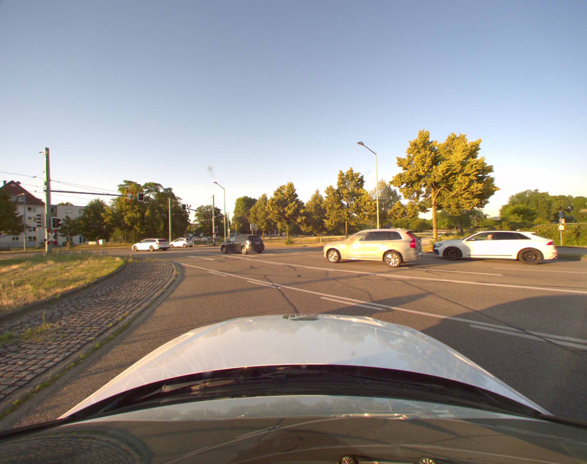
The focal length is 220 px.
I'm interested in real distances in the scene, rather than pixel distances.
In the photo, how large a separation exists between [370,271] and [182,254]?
16215 mm

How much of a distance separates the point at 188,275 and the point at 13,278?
5.50 m

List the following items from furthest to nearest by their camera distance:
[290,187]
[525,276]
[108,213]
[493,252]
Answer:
[108,213] > [290,187] > [493,252] > [525,276]

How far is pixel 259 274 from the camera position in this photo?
27.8 ft

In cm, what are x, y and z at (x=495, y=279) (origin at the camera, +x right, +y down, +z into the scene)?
(631, 154, 700)

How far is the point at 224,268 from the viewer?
397 inches

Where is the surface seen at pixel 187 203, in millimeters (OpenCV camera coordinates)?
(-16116, -3924, 32263)

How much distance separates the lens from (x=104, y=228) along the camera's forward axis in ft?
155

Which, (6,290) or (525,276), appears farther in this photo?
(525,276)

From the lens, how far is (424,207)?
2037cm

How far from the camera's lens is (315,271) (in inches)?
359

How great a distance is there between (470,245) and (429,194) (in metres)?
10.5

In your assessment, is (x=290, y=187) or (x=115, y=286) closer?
(x=115, y=286)

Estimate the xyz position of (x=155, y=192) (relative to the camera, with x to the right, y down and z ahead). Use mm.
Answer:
(-29766, -7838, 46062)

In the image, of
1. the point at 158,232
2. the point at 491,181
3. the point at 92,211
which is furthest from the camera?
the point at 158,232

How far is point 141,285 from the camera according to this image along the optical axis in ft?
20.8

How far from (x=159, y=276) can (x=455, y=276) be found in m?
10.4

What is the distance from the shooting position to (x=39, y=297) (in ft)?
16.0

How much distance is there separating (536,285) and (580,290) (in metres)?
0.76

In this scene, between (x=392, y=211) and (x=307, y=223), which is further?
(x=307, y=223)

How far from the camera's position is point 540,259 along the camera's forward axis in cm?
1030

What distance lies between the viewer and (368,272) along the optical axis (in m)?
8.53

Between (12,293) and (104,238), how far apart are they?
54.3 meters
